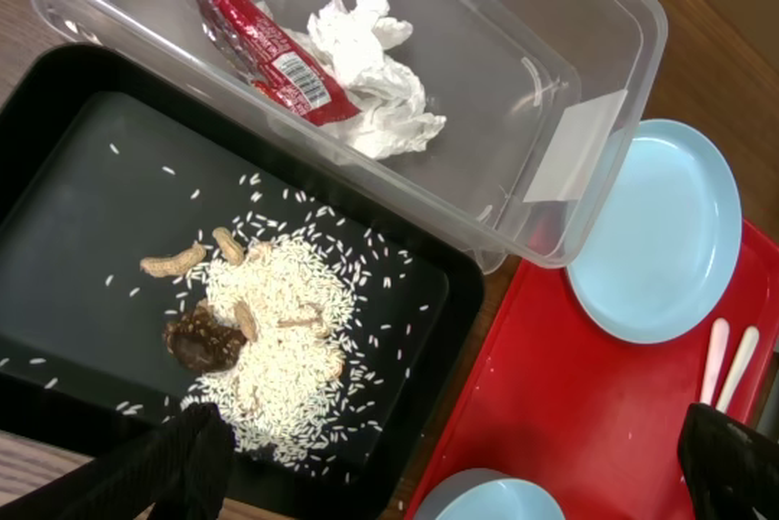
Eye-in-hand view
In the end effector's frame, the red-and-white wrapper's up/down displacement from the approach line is 5.7 centimetres up.
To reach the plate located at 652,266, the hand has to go right.
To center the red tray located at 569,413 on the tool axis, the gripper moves 9.3 centimetres to the right and 21.1 centimetres down.
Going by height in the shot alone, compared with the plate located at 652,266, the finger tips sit lower.
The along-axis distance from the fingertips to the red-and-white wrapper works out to 19.5 centimetres.
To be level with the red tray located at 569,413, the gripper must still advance 22.2 centimetres.
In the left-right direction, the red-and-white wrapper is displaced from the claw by 9.6 centimetres to the left.
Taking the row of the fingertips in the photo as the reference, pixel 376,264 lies above it.
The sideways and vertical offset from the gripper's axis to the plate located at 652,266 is 17.3 centimetres to the right and 11.3 centimetres down.
